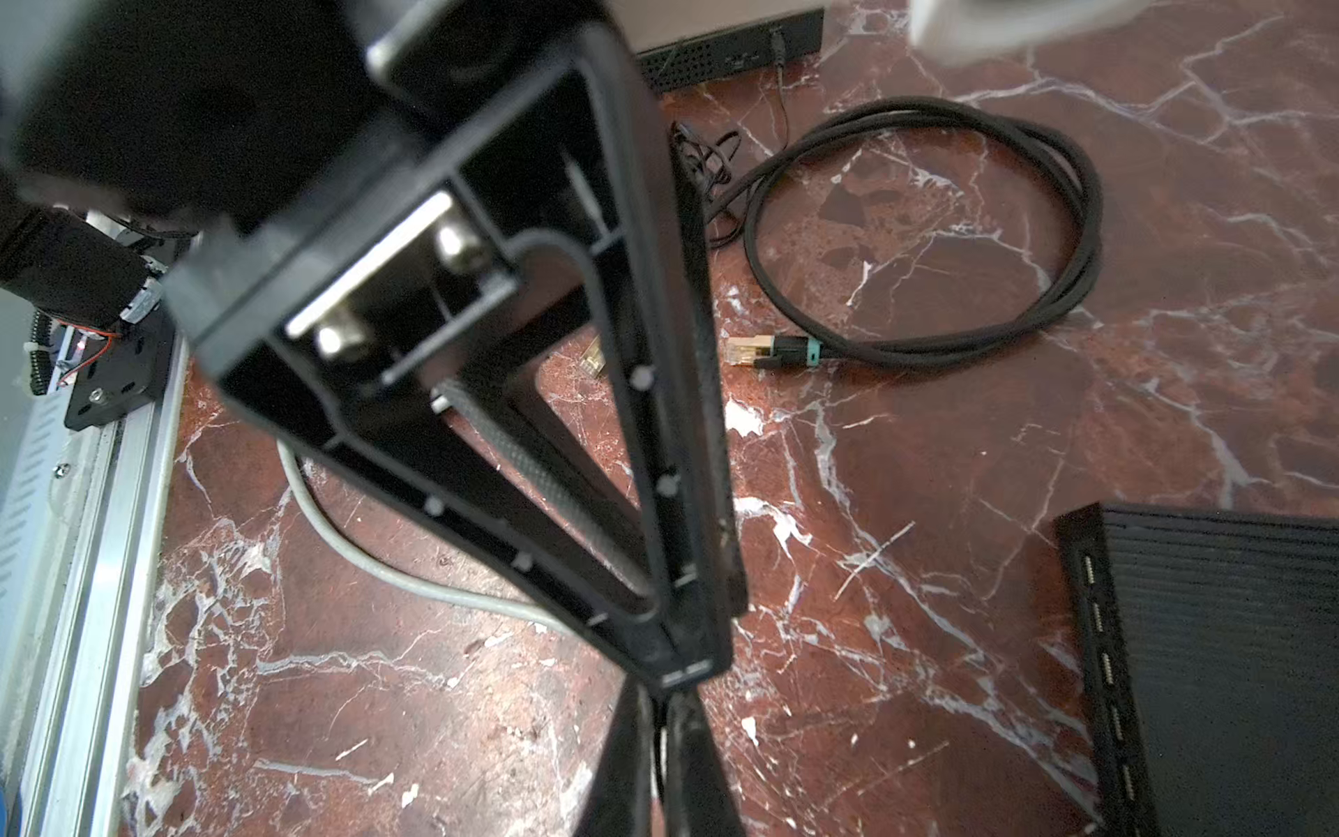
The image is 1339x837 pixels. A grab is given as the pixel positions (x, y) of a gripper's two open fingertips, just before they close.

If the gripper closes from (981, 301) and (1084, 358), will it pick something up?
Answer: Yes

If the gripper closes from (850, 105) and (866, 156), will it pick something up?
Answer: Yes

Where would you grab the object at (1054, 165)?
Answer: [[716, 299], [812, 274]]

